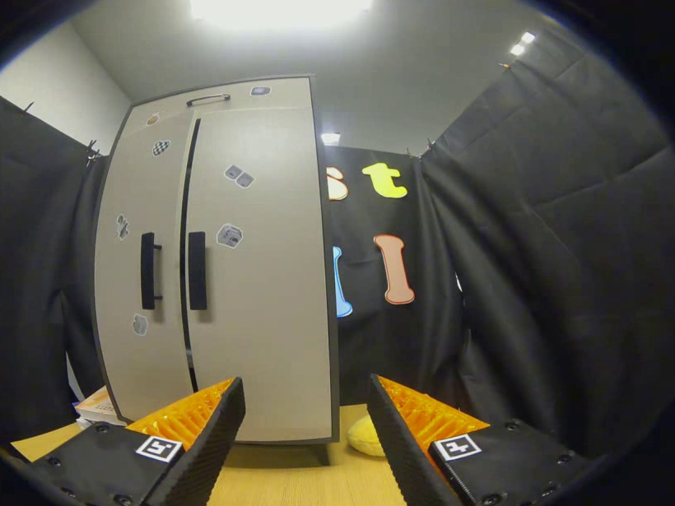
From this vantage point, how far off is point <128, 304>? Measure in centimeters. 39.8
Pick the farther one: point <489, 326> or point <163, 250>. point <489, 326>
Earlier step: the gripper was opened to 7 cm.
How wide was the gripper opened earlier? 7 cm
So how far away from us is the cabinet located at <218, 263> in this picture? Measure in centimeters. 43.0
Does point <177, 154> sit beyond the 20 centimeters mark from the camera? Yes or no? yes
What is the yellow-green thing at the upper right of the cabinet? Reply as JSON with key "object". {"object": "letter t cut-out"}
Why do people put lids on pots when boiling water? A lid traps heat, so the water boils faster.
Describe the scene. A pale cabinet with two dark handles and several stickers stands on a light wooden surface, with black curtains around it. Colourful cut-out shapes hang on the curtain behind it. Two gripper fingers with orange pads reach in from the bottom of the view.
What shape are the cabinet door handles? Long upright bars
